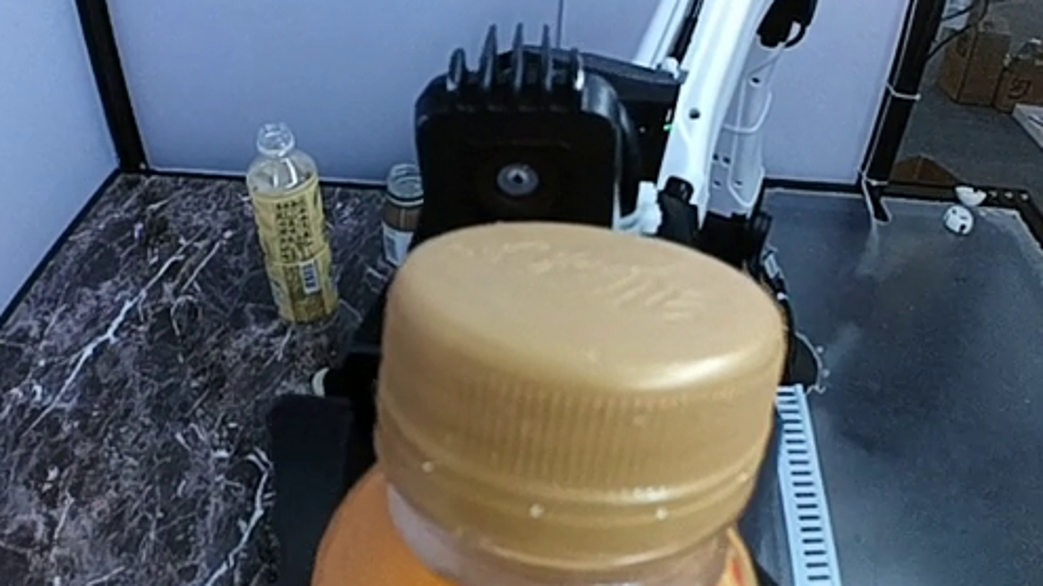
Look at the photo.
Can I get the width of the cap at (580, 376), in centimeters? 4.1 cm
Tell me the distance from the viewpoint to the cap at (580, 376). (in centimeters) 6.2 cm
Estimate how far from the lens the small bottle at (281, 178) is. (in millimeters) 575 mm
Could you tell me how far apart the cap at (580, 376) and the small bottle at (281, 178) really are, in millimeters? 553 mm
